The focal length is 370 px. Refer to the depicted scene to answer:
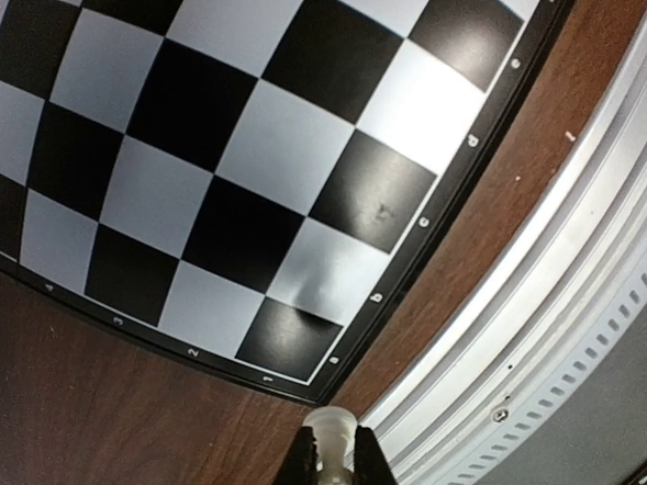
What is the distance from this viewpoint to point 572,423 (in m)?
0.207

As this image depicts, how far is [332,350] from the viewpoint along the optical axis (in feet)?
0.451

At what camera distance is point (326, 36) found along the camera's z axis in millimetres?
95

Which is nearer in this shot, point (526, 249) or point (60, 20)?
point (60, 20)

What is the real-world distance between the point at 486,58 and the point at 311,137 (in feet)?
0.203

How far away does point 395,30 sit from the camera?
9.6 cm

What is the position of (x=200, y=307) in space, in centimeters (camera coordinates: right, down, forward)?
(-4.4, 2.3, 12.5)

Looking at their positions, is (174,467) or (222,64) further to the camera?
(174,467)

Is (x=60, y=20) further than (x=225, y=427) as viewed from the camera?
No

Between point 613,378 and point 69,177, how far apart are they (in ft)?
1.070

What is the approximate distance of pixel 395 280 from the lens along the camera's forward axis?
128 mm

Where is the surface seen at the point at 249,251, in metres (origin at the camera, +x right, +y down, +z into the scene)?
(-0.024, 0.003, 0.118)

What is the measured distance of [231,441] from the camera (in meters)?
0.177

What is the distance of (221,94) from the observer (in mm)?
99

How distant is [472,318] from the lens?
15.8 cm

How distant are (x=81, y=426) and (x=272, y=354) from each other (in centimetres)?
14.1

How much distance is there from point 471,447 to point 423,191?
0.582 feet

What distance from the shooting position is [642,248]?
15.4 centimetres

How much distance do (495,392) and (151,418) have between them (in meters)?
0.188

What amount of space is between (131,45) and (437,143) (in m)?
0.099

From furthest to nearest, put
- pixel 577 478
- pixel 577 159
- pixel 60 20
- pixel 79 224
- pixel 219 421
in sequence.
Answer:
1. pixel 577 478
2. pixel 219 421
3. pixel 577 159
4. pixel 79 224
5. pixel 60 20

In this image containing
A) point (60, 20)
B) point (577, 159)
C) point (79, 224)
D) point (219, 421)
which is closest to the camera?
point (60, 20)

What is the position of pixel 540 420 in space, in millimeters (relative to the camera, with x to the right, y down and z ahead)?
(145, 119, 198)
